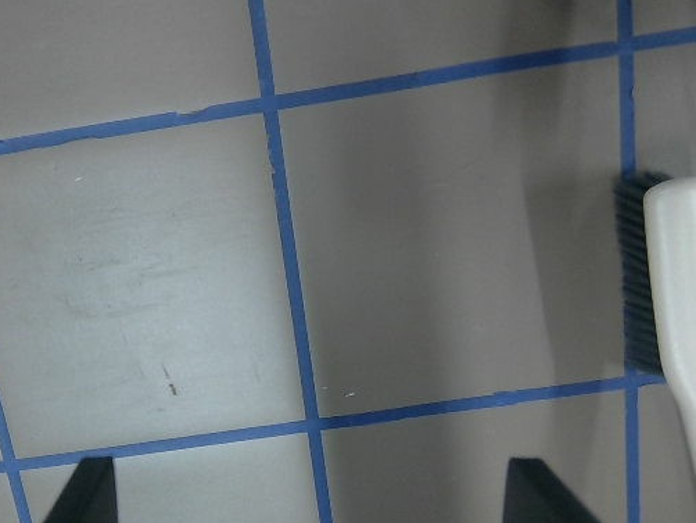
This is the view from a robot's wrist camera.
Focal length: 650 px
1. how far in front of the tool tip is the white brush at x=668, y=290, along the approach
0.27 meters
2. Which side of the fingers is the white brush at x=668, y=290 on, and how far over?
0.24 meters right
